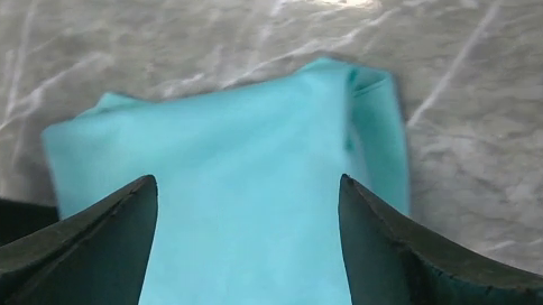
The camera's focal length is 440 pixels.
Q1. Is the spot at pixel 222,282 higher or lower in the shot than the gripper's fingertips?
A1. In the shot, the spot at pixel 222,282 appears lower than the gripper's fingertips.

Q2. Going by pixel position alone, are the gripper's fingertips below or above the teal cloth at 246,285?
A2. The gripper's fingertips appear above the teal cloth at 246,285 in the 2D image.

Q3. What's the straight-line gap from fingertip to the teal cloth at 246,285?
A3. Around 5.8 in to the teal cloth at 246,285.

